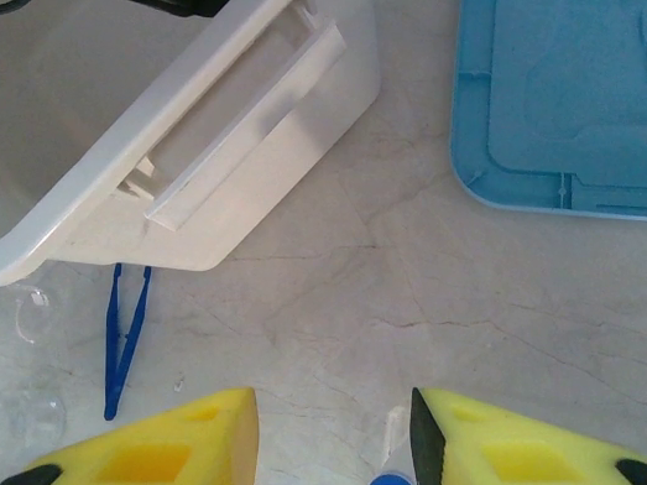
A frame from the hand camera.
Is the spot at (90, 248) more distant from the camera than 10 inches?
No.
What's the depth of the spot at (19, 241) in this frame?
Roughly 7 inches from the viewpoint.
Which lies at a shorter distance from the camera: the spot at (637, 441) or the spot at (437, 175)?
It's the spot at (637, 441).
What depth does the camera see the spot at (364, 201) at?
I'd say 13 inches.
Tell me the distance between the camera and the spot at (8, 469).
14 inches, roughly.
